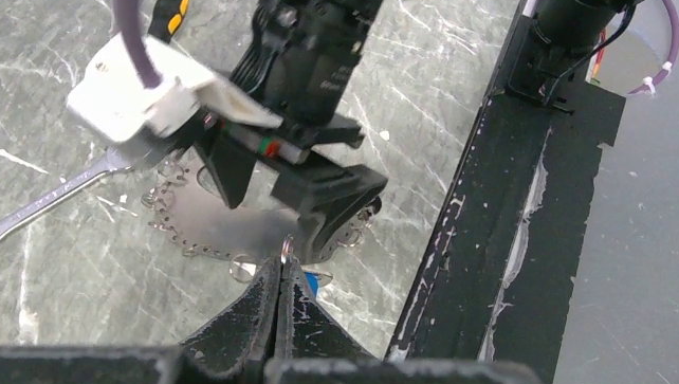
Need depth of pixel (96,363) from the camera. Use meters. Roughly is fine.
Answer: 0.03 m, roughly.
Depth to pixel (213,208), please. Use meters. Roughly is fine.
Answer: It's 0.39 m away.
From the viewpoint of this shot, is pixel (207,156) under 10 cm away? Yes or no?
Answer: No.
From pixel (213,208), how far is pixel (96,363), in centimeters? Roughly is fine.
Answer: It's about 37 cm.
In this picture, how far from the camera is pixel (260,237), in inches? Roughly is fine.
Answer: 15 in or so.
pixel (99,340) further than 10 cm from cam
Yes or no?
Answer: Yes.
